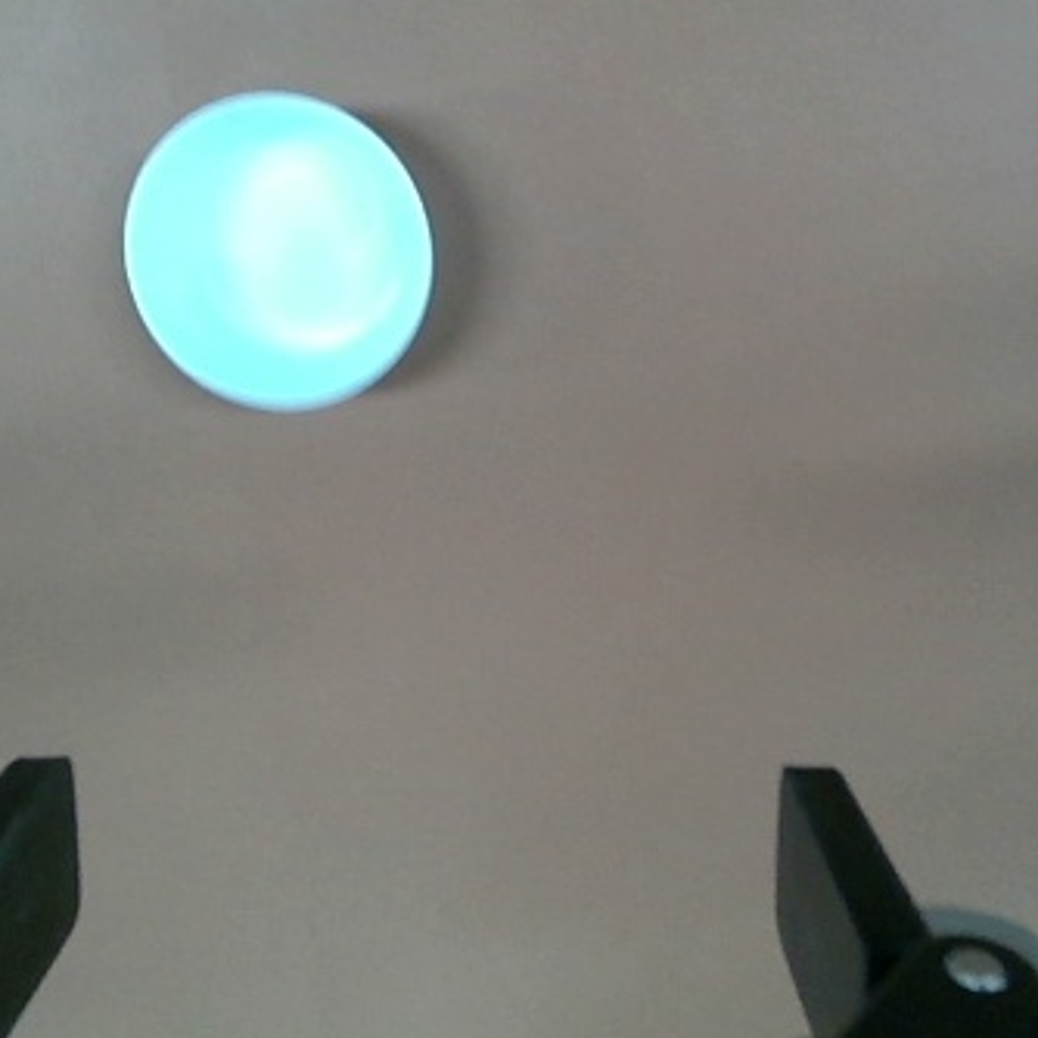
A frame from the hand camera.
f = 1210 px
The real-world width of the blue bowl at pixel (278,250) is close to 12.4cm.
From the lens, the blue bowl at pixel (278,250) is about 49.9cm away.
